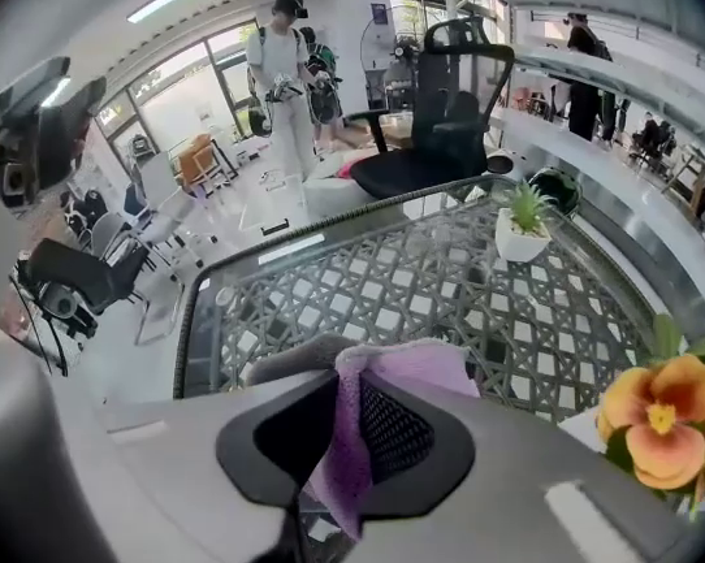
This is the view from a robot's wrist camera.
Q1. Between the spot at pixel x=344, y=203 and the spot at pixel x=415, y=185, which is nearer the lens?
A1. the spot at pixel x=415, y=185

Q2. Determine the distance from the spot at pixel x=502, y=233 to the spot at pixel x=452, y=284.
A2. 9 cm

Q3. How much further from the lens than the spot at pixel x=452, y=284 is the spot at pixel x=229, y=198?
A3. 202 cm

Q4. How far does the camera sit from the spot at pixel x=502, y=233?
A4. 20 cm

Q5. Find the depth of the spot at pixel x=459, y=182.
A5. 32 cm

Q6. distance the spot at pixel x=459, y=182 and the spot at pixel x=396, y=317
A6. 30 cm

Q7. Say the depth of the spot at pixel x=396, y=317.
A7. 20 cm

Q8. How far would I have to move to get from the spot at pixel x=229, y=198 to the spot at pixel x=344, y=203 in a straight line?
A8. 194 cm

